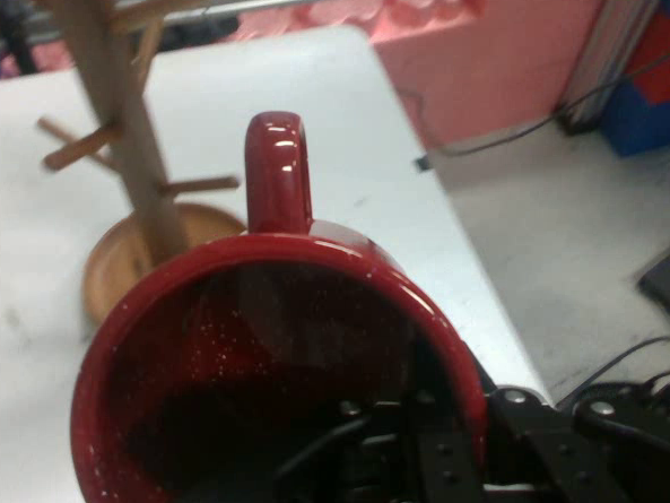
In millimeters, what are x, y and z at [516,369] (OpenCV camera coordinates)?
(142, 92, 539)

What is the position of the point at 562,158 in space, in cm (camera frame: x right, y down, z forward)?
(47.9, -19.6, 145.9)

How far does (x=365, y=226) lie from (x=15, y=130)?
0.348 metres

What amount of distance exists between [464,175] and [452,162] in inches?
1.67

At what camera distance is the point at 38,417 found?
1.658 ft

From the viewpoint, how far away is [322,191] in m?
0.628

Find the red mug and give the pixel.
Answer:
(292, 367)

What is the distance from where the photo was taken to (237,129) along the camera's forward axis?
666 mm

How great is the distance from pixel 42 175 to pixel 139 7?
1.230 feet

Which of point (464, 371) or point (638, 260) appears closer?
point (464, 371)

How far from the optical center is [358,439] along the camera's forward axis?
0.134 metres

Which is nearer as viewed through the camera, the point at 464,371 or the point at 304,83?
the point at 464,371

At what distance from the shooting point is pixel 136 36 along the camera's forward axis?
39.13 inches

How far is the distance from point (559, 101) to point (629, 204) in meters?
0.271

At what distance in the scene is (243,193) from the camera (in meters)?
0.626

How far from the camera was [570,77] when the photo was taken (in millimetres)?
1434

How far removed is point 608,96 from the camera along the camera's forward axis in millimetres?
1426

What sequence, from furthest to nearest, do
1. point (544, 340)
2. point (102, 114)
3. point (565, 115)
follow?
point (565, 115), point (544, 340), point (102, 114)
